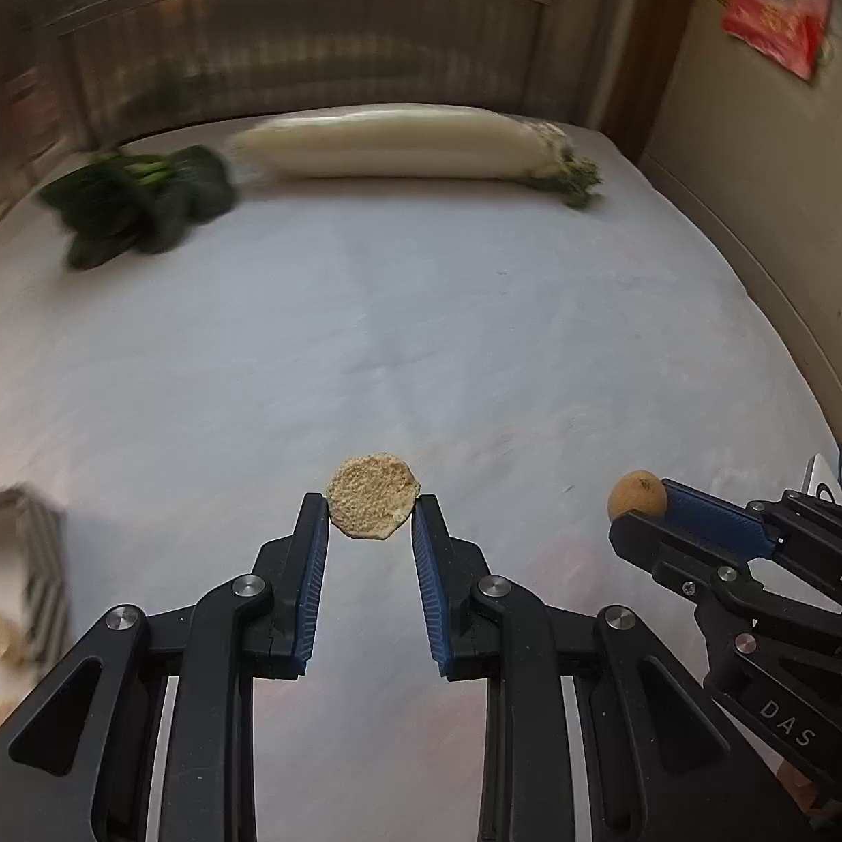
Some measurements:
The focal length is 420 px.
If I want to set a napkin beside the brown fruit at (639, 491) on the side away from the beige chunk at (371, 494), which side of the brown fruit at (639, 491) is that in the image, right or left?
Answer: Right.
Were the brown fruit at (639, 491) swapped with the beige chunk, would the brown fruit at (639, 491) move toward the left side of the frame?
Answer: Yes.
